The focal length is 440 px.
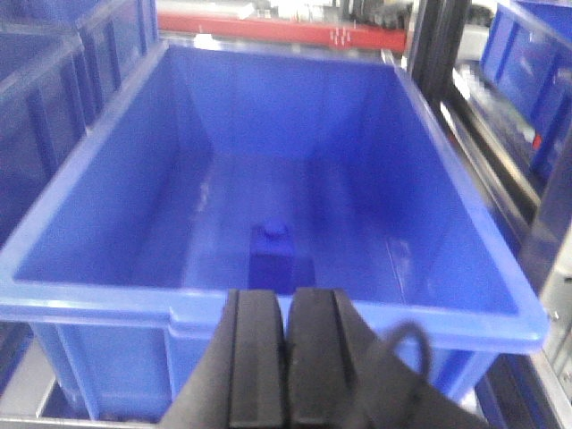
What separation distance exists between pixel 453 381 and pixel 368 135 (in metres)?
0.43

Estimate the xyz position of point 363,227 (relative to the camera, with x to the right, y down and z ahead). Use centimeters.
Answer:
(10.2, 3.9, 59.1)

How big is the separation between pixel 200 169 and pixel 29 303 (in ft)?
1.39

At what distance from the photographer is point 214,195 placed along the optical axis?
621 mm

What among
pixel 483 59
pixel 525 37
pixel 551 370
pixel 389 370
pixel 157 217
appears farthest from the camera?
pixel 483 59

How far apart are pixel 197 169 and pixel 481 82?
0.77 metres

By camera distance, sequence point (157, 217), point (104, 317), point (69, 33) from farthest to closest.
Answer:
point (69, 33) > point (157, 217) > point (104, 317)

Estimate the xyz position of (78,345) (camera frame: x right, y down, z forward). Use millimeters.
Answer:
(-137, 97, 294)

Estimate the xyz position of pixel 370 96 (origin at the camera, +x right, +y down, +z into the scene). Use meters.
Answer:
(0.123, -0.149, 0.651)

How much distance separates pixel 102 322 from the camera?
0.862 ft

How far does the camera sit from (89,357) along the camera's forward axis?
30.6 cm

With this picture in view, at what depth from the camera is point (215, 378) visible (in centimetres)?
7.9

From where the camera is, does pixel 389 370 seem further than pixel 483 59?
No

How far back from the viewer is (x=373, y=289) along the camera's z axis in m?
0.51

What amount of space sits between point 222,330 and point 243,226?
48.2cm

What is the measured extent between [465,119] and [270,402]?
0.88 m

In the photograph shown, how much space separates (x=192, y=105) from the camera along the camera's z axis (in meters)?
0.66

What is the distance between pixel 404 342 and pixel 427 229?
178 millimetres

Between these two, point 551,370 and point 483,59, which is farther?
point 483,59

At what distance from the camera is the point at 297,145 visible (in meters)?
0.70

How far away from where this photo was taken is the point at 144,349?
29.7cm

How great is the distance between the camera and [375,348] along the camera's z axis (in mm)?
86

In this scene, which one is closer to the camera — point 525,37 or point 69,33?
point 69,33
